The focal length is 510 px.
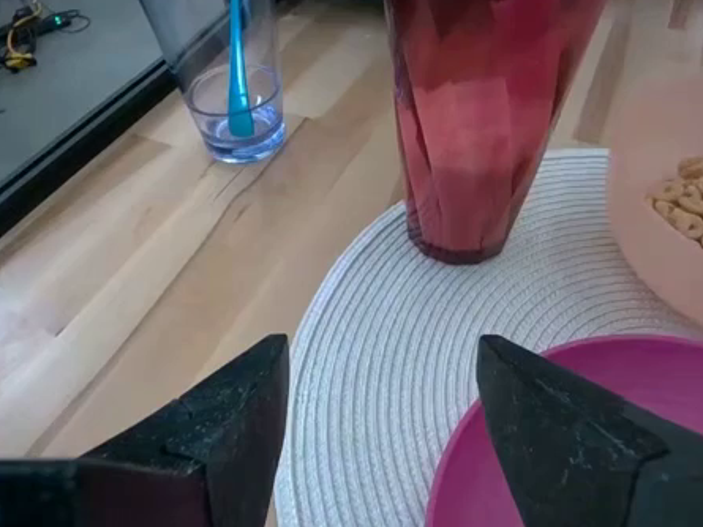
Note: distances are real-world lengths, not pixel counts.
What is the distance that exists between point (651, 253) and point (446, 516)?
150 mm

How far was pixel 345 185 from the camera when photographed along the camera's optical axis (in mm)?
346

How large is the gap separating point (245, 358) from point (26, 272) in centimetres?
29.0

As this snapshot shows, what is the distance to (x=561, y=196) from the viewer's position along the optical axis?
32.6 cm

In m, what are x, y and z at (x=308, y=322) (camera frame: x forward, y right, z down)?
(0.276, -0.023, 0.032)

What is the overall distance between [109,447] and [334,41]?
464 millimetres

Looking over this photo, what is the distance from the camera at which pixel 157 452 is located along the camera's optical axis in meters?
0.059

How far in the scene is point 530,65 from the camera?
0.191m

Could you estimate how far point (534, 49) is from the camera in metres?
0.185

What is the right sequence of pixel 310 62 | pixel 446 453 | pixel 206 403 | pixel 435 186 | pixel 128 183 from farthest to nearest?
1. pixel 310 62
2. pixel 128 183
3. pixel 435 186
4. pixel 446 453
5. pixel 206 403

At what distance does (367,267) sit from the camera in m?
0.298

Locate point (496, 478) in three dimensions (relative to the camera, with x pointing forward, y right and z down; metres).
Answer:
(0.209, 0.059, 0.088)

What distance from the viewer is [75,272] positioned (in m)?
0.311

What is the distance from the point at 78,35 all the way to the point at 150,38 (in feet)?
1.267

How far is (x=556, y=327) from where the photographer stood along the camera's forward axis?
266mm

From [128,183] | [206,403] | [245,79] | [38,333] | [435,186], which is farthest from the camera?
[128,183]

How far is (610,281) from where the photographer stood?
0.926 feet

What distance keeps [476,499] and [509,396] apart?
0.436ft

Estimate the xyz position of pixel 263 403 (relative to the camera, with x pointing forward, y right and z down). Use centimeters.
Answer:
(8.1, -1.4, 2.2)

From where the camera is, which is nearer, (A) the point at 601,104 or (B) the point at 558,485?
(B) the point at 558,485

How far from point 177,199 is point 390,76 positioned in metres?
0.204

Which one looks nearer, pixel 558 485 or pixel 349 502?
pixel 558 485

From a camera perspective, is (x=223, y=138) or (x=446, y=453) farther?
(x=223, y=138)
